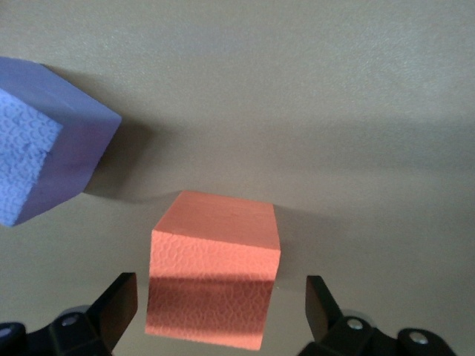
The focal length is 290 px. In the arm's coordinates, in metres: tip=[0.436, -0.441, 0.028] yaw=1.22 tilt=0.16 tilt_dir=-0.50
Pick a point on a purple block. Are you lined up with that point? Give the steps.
Purple block: pixel (44, 167)
Where the gripper would land: (221, 289)
Gap right in the image ≈ -0.074 m
Gap up in the image ≈ 0.076 m
Image right, in the arm's axes = (cos(yaw), sin(yaw)) = (cos(1.22), sin(1.22)) = (0.344, 0.939)
Image up, in the arm's axes = (-sin(yaw), cos(yaw)) = (-0.939, 0.344)
Move = gap right * image right + gap up * image up = -0.074 * (0.344, 0.939) + 0.076 * (-0.939, 0.344) = (-0.097, -0.043) m
New position = tip + move = (0.436, -0.441) + (-0.097, -0.043) = (0.339, -0.484) m
Distance to move = sqrt((-0.097)^2 + (-0.043)^2) = 0.106 m
Lined up (within 0.02 m)? 0.106 >= 0.02, so no
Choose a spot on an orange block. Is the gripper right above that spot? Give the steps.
Orange block: pixel (214, 277)
Where the gripper would land: (221, 289)
Gap right in the image ≈ 0.000 m
Gap up in the image ≈ 0.024 m
Image right, in the arm's axes = (cos(yaw), sin(yaw)) = (cos(1.22), sin(1.22)) = (0.344, 0.939)
Image up, in the arm's axes = (-sin(yaw), cos(yaw)) = (-0.939, 0.344)
Move = gap right * image right + gap up * image up = 0.000 * (0.344, 0.939) + 0.024 * (-0.939, 0.344) = (-0.023, 0.008) m
New position = tip + move = (0.436, -0.441) + (-0.023, 0.008) = (0.413, -0.433) m
Distance to move = sqrt((-0.023)^2 + 0.008^2) = 0.024 m
Lined up (within 0.02 m)? 0.024 >= 0.02, so no
